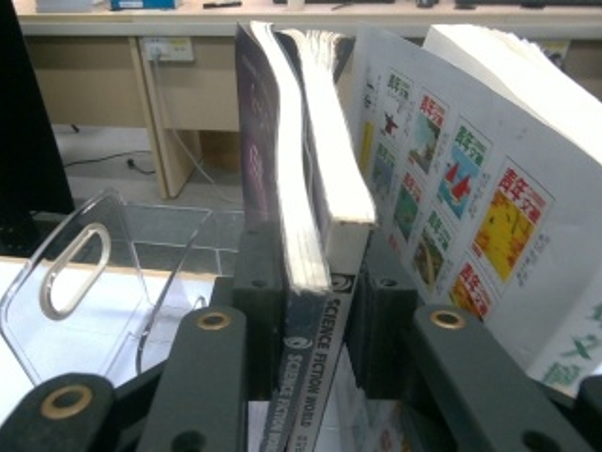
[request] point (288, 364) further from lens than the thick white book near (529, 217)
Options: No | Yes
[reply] No
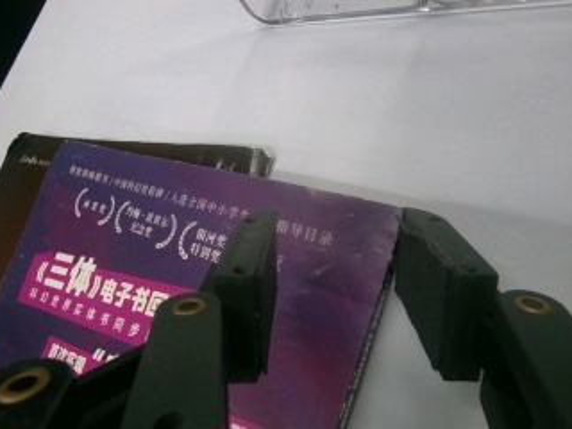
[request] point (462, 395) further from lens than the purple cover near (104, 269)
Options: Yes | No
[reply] No
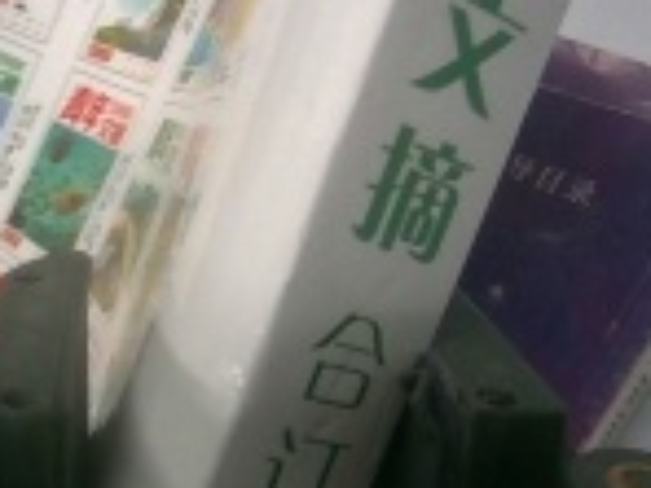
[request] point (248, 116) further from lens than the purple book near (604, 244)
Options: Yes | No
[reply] No
